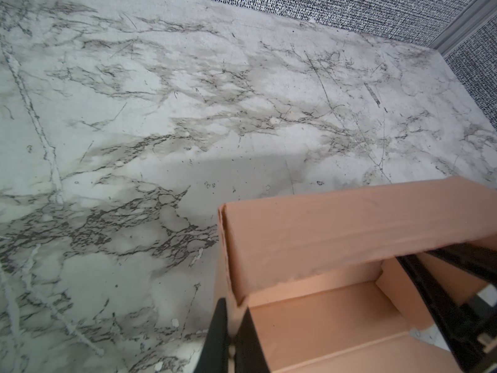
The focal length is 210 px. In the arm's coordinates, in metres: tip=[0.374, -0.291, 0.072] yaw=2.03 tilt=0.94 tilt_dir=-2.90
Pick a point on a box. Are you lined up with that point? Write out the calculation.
Box: at (342, 232)
Spot straight below the gripper: (202, 306)
Gap right in the picture ≈ 0.039 m
Gap up in the picture ≈ 0.027 m
Picture right, in the arm's axes = (cos(yaw), sin(yaw)) = (cos(2.03), sin(2.03)) = (-0.443, 0.896)
Picture up, in the arm's axes = (-sin(yaw), cos(yaw)) = (-0.896, -0.443)
Move = gap right × picture right + gap up × picture up = 0.039 × (-0.443, 0.896) + 0.027 × (-0.896, -0.443) = (-0.041, 0.023) m
Target = tip + move = (0.374, -0.291) + (-0.041, 0.023) = (0.333, -0.268) m
Distance to move = √((-0.041)² + 0.023²) = 0.047 m
Lined up (within 0.02 m)? 0.047 ≥ 0.02, so no
